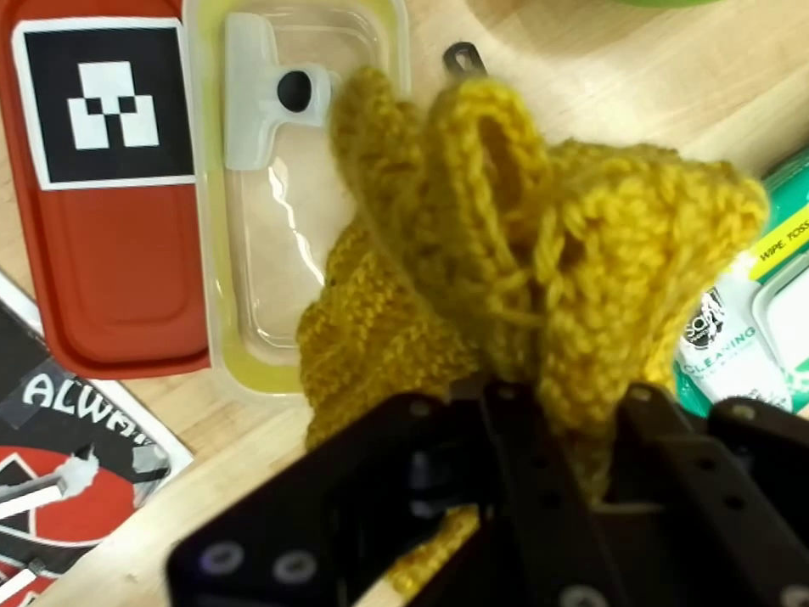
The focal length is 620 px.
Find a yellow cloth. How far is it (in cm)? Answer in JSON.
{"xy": [528, 257], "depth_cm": 13.4}
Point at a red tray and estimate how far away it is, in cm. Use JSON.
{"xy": [109, 236], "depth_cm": 38.2}
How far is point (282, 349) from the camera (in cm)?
40.7
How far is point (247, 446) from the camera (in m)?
0.424
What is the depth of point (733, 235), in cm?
13.8
